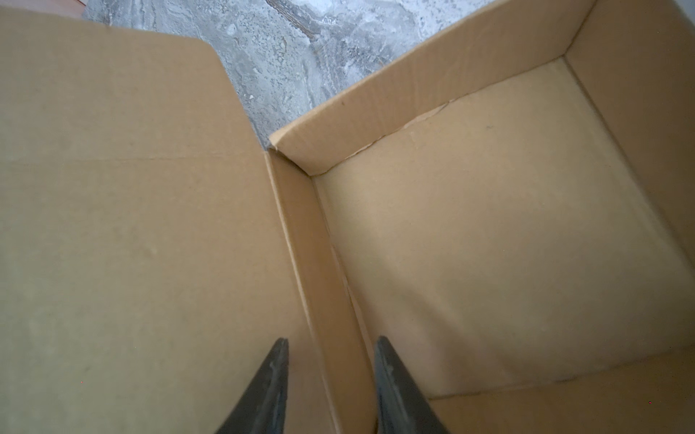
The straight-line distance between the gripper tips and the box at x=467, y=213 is 4.0 in.
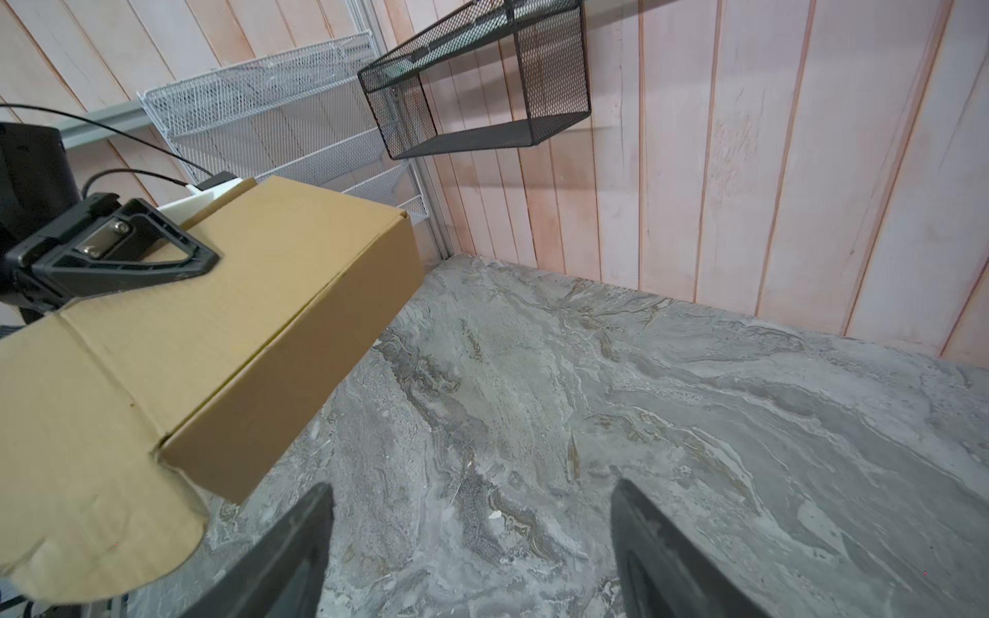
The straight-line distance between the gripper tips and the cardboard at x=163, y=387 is 5.7 in.
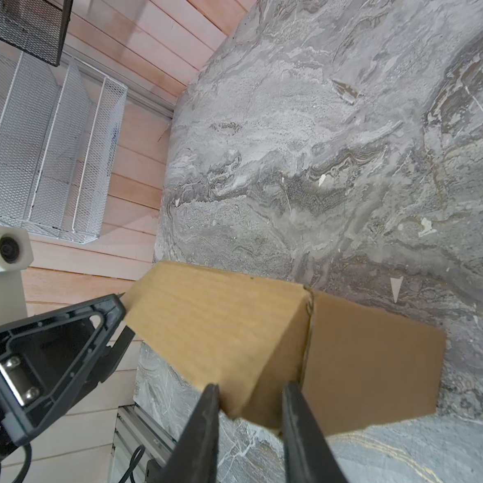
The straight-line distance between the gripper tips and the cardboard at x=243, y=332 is 0.9 in.
